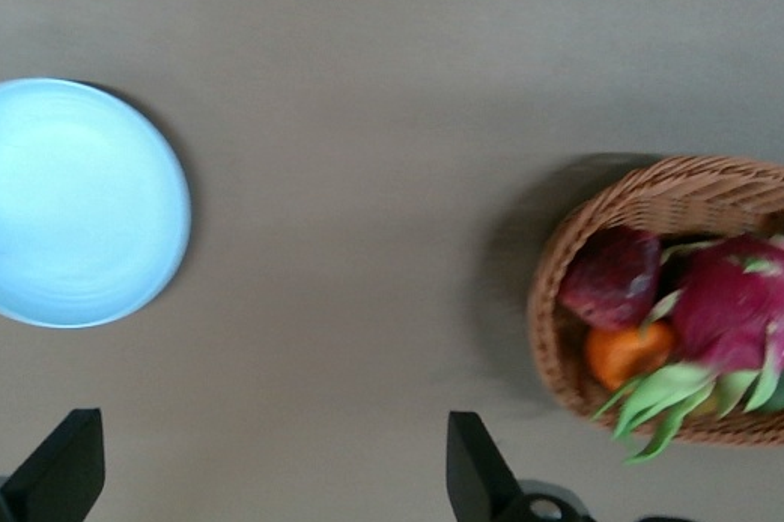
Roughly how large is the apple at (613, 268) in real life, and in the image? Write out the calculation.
True size ≈ 8.2 cm
Endpoints: (597, 327), (625, 227)
Size in pixels = sqrt((625 - 597)^2 + (327 - 227)^2) = 104 px
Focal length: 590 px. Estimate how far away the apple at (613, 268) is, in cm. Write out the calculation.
Depth = focal length * true size / size in pixels = 590 * 8.2 / 104 = 46.5 cm
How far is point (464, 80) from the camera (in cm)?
47.1
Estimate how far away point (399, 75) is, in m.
0.466
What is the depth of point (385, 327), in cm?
52.3
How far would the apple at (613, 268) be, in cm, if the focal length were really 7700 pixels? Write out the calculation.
Depth = focal length * true size / size in pixels = 7700 * 8.2 / 104 = 607.1 cm
